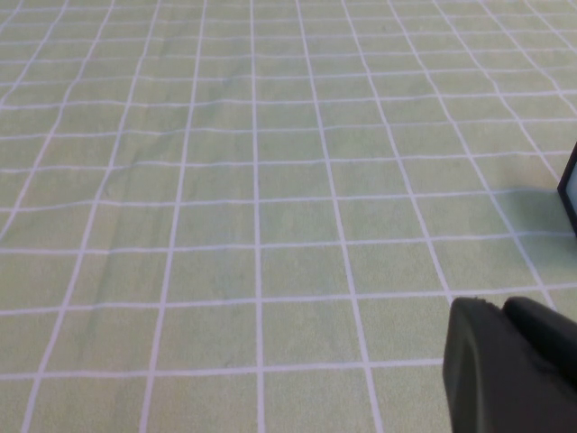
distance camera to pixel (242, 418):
23.5 centimetres.
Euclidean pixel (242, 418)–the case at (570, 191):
23.4 centimetres.
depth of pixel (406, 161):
37.5 centimetres.
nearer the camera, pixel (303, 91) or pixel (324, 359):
Pixel (324, 359).
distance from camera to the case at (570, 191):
32.8 centimetres.
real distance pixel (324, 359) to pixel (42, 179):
22.9 centimetres.
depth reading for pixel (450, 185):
35.4 centimetres.
